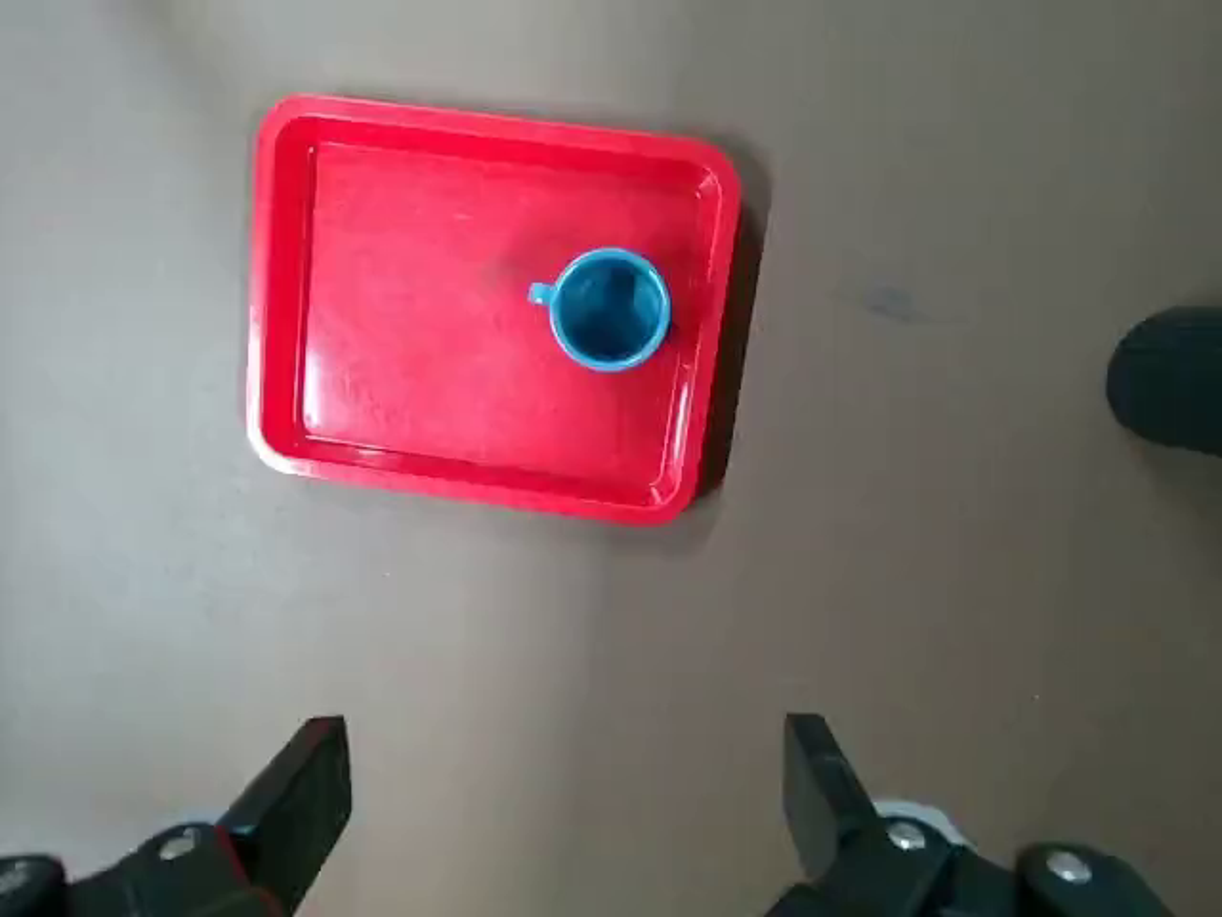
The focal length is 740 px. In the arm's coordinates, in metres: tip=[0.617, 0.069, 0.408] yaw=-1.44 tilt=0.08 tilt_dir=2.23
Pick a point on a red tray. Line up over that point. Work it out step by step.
Red tray: pixel (409, 371)
Where the gripper would land: (641, 450)
Error right in the picture ≈ -0.174 m
Error up in the picture ≈ 0.058 m
Picture right, in the arm's axes = (cos(yaw), sin(yaw)) = (cos(-1.44), sin(-1.44)) = (0.130, -0.991)
Picture up, in the arm's axes = (-sin(yaw), cos(yaw)) = (0.991, 0.130)
Move = error right · picture right + error up · picture up = -0.174 · (0.130, -0.991) + 0.058 · (0.991, 0.130) = (0.035, 0.180) m
Goal = tip + move = (0.617, 0.069) + (0.035, 0.180) = (0.652, 0.249) m
Distance to move = √(0.035² + 0.180²) = 0.183 m
Lined up before moving (within 0.02 m)? 0.183 ≥ 0.02, so no
